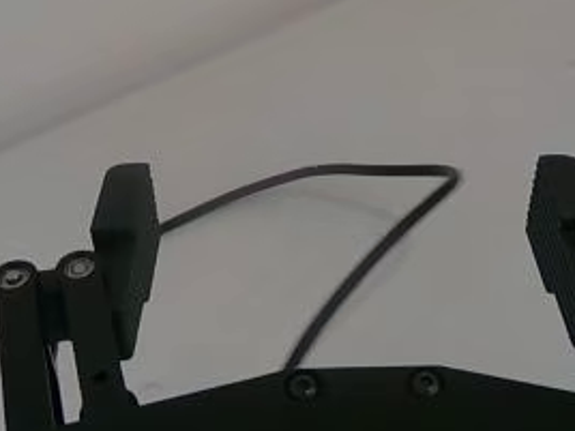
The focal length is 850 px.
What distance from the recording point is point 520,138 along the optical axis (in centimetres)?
40.1

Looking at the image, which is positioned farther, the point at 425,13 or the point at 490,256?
the point at 425,13

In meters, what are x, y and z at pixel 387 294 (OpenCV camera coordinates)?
(0.041, 0.032, 0.348)

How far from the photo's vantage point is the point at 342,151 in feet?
1.427

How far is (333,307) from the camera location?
0.351 meters

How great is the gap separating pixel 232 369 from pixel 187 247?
86mm

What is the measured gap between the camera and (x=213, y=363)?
34.6cm

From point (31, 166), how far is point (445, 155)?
0.255m

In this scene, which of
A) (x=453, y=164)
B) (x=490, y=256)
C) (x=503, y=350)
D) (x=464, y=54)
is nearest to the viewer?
(x=503, y=350)

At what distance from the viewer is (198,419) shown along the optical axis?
0.367 feet

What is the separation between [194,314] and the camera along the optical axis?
372mm

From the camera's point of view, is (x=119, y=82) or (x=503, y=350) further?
(x=119, y=82)

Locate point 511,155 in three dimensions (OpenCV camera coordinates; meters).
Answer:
(0.105, -0.028, 0.393)

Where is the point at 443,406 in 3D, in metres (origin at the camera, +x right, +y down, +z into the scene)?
(0.020, 0.025, 0.112)

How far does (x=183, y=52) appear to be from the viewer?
0.558 metres

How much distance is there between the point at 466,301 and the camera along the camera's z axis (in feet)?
1.094

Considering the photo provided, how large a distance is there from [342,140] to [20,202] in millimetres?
187

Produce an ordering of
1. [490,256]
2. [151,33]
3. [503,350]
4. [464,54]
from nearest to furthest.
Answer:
[503,350] < [490,256] < [464,54] < [151,33]

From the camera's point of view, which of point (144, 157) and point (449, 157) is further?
point (144, 157)

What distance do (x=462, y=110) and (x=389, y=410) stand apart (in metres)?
0.342

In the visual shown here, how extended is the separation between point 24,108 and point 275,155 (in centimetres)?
18.5

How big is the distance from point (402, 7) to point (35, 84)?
239 mm

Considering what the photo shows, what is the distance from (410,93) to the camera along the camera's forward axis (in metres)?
0.459
